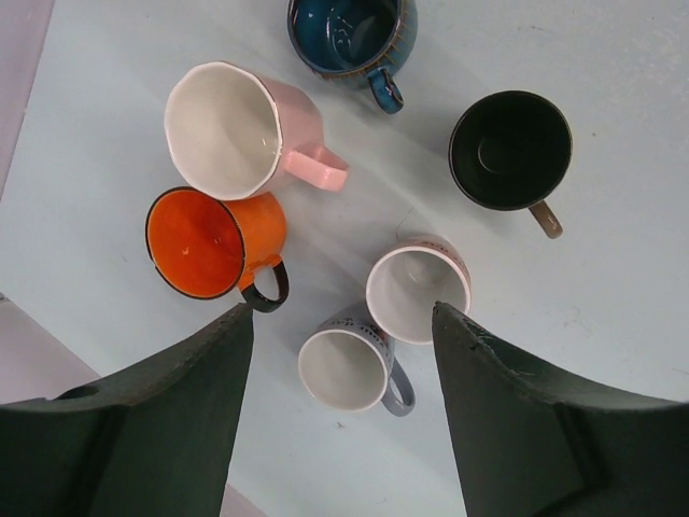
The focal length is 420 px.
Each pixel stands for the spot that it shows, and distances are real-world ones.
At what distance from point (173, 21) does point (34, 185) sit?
25.2 cm

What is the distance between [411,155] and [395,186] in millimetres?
28

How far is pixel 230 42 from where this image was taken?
0.357m

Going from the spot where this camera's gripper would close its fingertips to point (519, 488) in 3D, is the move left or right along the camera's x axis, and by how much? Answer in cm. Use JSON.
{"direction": "right", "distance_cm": 3.3}

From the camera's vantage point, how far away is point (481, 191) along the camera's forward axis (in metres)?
0.265

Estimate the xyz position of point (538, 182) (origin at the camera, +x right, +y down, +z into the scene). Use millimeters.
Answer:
(115, -48, 252)

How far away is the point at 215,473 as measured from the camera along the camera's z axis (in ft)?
0.349

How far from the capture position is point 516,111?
0.814 ft

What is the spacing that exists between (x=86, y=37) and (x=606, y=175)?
0.472m

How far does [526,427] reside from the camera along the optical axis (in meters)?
0.072

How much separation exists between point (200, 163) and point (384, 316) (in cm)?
16.5

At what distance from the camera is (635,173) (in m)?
0.297

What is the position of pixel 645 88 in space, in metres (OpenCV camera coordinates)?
(0.202, -0.117, 0.282)

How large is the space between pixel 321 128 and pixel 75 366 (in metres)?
0.487

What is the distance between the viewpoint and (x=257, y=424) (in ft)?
1.496

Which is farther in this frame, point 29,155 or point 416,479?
point 29,155

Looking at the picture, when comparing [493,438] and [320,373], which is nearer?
[493,438]

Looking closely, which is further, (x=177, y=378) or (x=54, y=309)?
(x=54, y=309)

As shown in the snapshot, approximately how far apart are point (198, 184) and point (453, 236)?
0.200 metres

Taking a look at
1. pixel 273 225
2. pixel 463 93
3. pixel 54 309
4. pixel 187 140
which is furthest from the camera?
pixel 54 309

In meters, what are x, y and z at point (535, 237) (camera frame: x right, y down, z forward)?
(0.146, -0.019, 0.327)

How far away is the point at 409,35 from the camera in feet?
0.917

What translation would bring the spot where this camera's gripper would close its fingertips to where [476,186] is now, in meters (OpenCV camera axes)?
(0.083, -0.065, 0.117)

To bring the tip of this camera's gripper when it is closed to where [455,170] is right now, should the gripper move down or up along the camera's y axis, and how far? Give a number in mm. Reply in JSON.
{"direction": "up", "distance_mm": 72}

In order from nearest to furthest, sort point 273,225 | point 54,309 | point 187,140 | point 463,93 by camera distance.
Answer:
point 187,140 → point 463,93 → point 273,225 → point 54,309

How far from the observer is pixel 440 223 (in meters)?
0.346

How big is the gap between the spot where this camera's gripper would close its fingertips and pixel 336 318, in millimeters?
176
